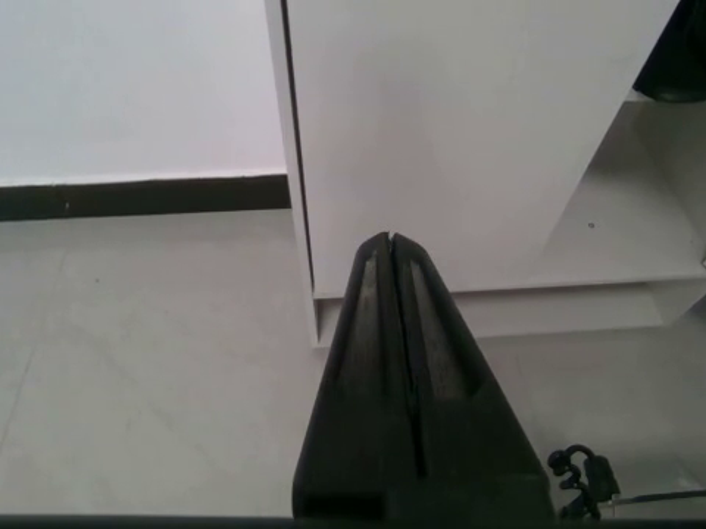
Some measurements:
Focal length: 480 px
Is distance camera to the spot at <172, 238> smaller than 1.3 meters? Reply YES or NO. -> YES
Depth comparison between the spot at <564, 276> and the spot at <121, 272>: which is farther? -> Measured from the camera, the farther of the spot at <564, 276> and the spot at <121, 272> is the spot at <121, 272>.
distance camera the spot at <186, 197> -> The distance between the lens and the spot at <186, 197> is 0.798 meters.
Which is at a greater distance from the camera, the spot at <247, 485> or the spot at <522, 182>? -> Ranking the spot at <247, 485> and the spot at <522, 182> by depth, the farther comes out as the spot at <247, 485>.
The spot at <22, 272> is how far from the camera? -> In this image, the depth of the spot at <22, 272> is roughly 0.750 meters.
